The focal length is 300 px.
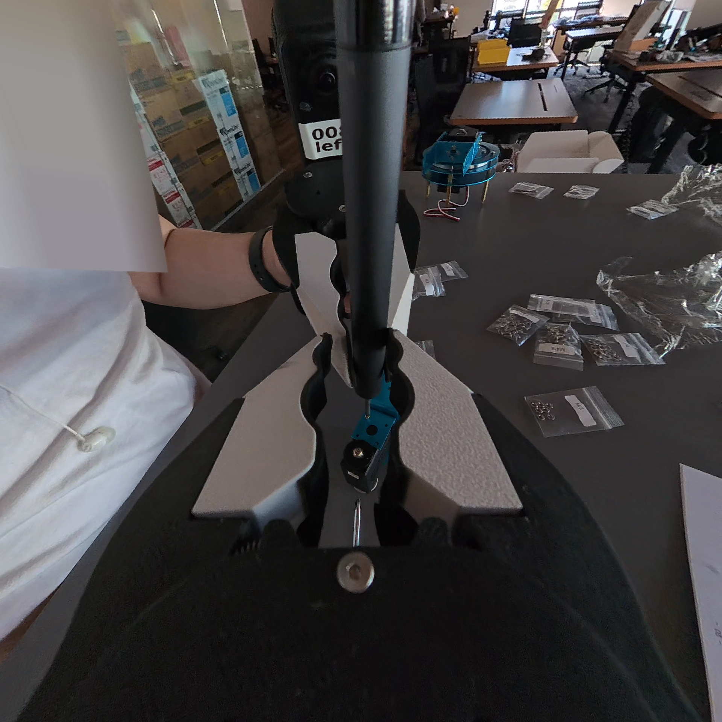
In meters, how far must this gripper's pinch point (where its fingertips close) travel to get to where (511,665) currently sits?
0.127

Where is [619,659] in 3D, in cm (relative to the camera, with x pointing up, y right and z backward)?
(-4.3, 3.8, -4.4)

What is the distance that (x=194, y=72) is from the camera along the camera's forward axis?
2.507 m

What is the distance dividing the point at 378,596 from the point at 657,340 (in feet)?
1.274

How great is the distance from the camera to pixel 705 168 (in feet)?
1.397

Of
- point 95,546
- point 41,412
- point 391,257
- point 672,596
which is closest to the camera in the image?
point 391,257

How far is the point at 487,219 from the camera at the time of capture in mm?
489

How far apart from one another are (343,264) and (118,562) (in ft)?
0.668

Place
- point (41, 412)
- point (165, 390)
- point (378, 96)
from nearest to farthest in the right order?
1. point (378, 96)
2. point (41, 412)
3. point (165, 390)

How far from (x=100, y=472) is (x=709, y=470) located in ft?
1.446

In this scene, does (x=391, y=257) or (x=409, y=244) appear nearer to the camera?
(x=391, y=257)

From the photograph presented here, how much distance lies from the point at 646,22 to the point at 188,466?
5166mm

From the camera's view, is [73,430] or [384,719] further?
[73,430]

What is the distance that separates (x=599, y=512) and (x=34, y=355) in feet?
1.308

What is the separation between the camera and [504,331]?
0.325 m

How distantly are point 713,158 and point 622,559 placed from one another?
2913 mm

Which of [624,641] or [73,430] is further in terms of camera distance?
[73,430]

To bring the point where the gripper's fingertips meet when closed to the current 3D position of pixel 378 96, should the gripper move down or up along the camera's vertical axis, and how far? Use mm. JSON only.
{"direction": "up", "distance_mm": 48}

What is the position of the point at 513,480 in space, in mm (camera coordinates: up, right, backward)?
(-27, 35, -69)

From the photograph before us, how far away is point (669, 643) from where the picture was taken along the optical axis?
0.542 feet

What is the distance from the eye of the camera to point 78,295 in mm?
234

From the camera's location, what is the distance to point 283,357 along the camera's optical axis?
0.331 m

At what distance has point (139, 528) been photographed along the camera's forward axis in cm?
6.0

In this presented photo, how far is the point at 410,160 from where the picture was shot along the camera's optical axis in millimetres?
3675

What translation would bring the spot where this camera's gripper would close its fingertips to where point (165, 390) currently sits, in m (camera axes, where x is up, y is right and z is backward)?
(-0.040, -0.179, -0.126)

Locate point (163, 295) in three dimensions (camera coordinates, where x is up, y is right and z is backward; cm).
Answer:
(8.5, -25.3, -38.8)

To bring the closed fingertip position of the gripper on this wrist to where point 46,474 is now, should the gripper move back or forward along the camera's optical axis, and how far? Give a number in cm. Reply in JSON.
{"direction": "forward", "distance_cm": 4.0}
